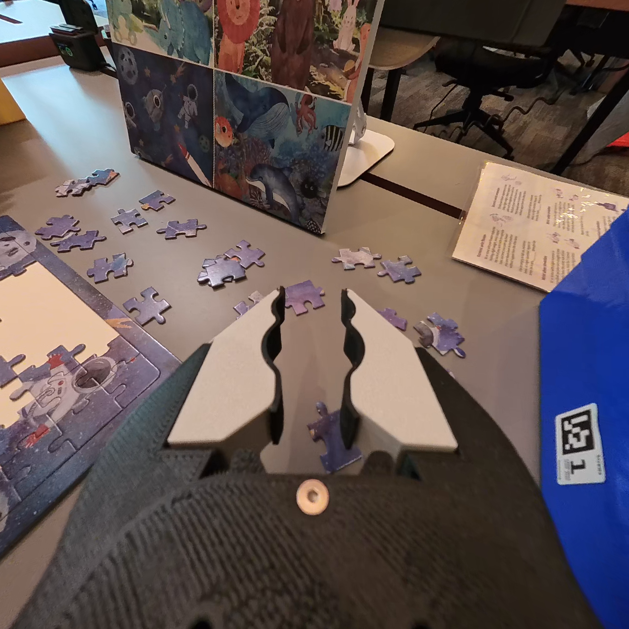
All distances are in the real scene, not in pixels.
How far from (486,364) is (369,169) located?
289 mm

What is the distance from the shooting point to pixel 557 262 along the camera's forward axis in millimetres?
263

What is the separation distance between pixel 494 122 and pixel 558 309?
2215 millimetres

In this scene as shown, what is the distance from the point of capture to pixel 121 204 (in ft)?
0.99

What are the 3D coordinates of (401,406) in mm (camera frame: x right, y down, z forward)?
(24, 25, 72)

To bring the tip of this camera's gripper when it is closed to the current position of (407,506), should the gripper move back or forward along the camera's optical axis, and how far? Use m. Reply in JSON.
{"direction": "back", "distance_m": 0.104}

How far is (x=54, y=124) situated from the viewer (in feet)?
1.34

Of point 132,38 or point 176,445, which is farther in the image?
point 132,38

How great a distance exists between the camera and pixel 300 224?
0.28 metres

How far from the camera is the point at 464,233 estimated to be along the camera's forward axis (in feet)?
0.93

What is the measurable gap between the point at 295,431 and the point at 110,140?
48.6cm

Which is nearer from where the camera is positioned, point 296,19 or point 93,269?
point 296,19

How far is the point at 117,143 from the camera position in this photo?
1.242ft

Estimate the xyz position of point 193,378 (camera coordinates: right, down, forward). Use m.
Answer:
(-0.036, 0.019, 0.079)

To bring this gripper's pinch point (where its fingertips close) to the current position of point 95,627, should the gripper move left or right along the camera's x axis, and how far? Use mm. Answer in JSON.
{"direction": "left", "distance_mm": 30}

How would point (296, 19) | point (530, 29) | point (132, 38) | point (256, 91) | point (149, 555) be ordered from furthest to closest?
point (132, 38)
point (256, 91)
point (296, 19)
point (530, 29)
point (149, 555)

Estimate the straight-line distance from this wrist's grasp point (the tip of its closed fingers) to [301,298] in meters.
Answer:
0.08

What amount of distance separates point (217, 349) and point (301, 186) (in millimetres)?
222

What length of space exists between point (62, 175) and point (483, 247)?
1.665 feet

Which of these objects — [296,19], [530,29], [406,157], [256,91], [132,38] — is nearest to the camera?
[530,29]

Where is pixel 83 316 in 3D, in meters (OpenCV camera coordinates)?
(-0.192, 0.001, 0.219)

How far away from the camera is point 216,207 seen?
0.30 meters

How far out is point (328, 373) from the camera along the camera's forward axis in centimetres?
19.7

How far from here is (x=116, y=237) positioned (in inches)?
10.75

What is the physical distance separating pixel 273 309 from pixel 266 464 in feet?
0.35

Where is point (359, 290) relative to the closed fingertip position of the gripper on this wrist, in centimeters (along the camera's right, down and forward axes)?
(4.2, -0.8, 9.0)

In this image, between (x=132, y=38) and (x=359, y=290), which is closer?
(x=359, y=290)
